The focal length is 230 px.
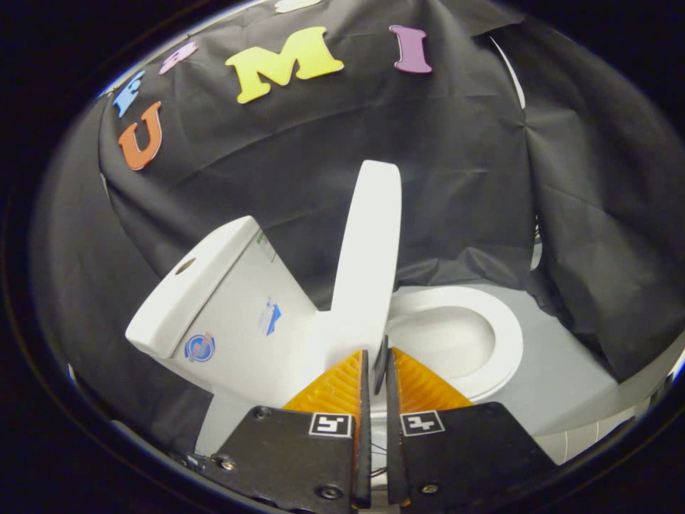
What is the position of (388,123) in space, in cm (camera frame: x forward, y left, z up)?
(63.0, -12.9, 49.4)

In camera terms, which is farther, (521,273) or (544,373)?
(521,273)

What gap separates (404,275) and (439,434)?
890 millimetres

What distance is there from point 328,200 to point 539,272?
3.196 feet

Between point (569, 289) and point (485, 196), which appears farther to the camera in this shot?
point (485, 196)

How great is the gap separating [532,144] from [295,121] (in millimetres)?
777

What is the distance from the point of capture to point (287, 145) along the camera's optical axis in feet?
2.19

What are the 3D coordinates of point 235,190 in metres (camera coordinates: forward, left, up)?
(0.758, 0.395, 0.273)

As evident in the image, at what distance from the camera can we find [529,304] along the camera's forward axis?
0.71 metres

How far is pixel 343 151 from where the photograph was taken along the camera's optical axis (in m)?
0.69

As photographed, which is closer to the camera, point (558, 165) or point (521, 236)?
point (558, 165)

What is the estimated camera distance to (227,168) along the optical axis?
2.281 ft

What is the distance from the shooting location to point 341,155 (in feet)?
2.31

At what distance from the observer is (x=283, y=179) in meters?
0.75

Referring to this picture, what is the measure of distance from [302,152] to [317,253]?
465 millimetres

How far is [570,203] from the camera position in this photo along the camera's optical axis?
430 mm

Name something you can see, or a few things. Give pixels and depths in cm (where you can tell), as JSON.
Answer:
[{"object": "round flush button", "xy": [185, 267]}, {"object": "toilet lid", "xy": [367, 250]}, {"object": "open bowl", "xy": [441, 339]}, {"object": "seat ring", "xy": [501, 343]}, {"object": "pale grey floor", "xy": [561, 378]}, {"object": "black cloth wall", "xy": [469, 171], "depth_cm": 71.2}]

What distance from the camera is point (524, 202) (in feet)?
2.14
